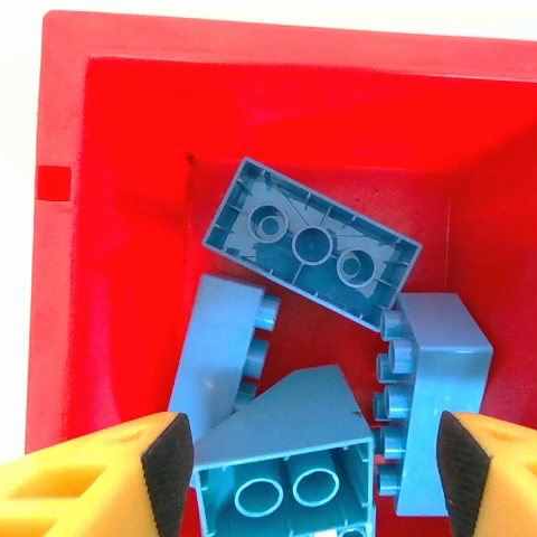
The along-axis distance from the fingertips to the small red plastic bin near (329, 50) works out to 29 mm.
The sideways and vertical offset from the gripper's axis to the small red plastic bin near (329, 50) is 3 mm right and 73 mm up.
